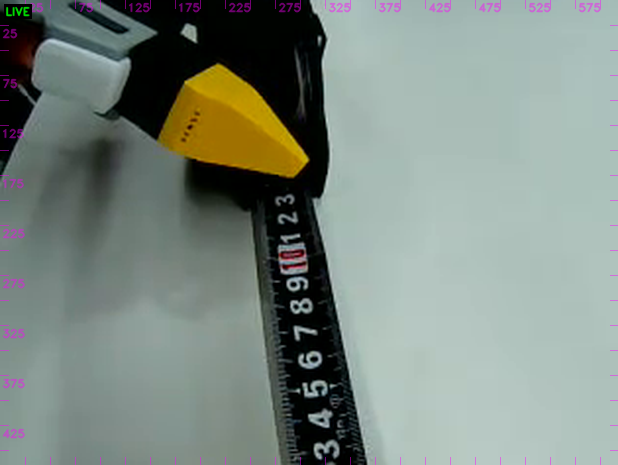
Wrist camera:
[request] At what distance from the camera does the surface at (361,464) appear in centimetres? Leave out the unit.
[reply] 9.9
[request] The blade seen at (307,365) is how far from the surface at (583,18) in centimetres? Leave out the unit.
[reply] 36.7
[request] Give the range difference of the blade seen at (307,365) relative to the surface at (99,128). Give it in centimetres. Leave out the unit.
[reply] -11.2
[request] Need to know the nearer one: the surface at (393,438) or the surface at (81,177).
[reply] surface at (393,438)
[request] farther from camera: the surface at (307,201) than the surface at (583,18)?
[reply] No
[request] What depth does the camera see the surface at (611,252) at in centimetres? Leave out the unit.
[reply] 14.9
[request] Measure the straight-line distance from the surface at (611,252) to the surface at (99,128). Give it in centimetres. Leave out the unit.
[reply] 28.3
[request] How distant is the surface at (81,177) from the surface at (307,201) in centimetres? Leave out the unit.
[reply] 13.4
